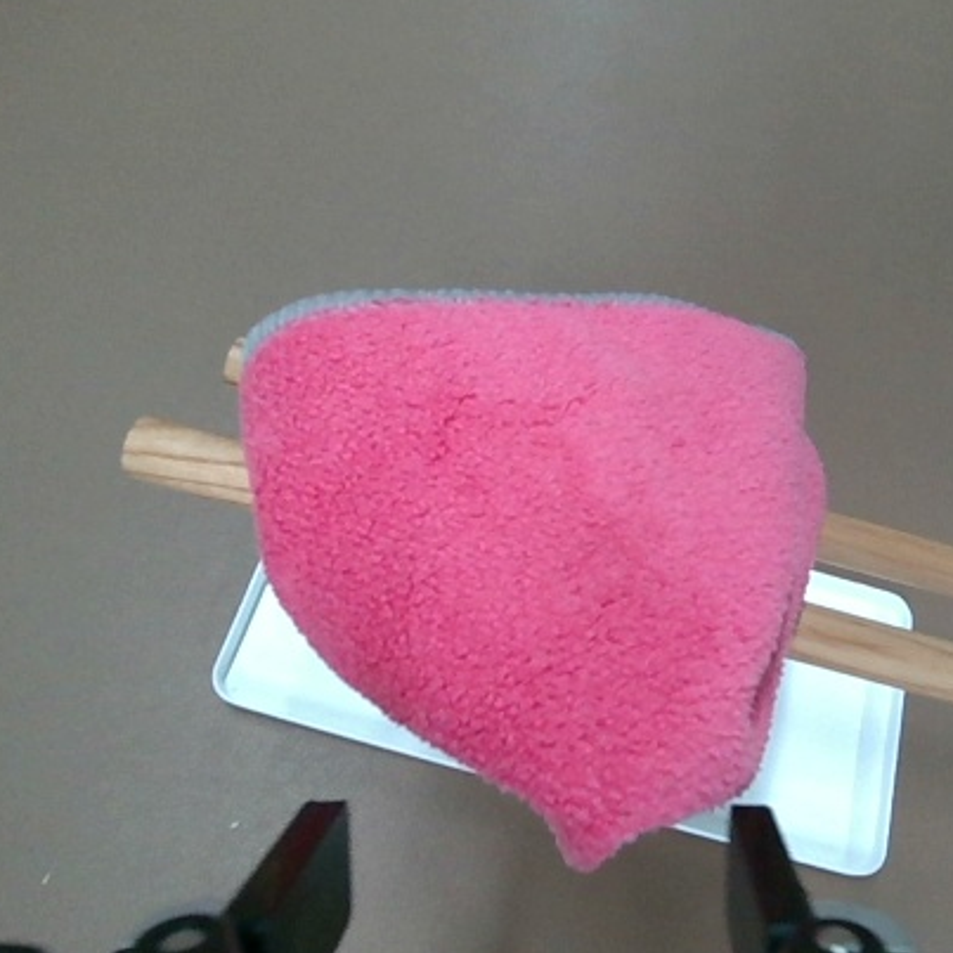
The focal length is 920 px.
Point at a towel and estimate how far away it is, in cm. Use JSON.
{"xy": [537, 509], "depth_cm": 16.0}
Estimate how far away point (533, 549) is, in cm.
15.6
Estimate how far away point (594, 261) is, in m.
0.400
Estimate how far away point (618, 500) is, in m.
0.162
